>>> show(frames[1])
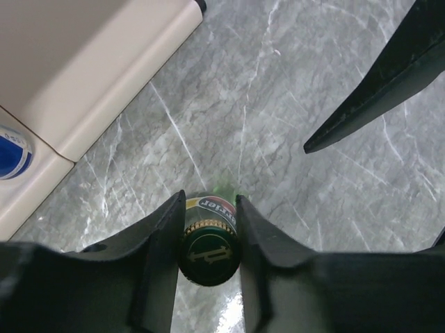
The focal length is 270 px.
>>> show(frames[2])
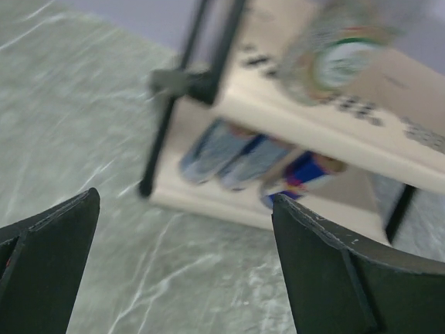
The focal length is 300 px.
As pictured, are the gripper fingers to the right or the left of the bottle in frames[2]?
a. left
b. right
a
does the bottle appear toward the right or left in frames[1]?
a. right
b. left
b
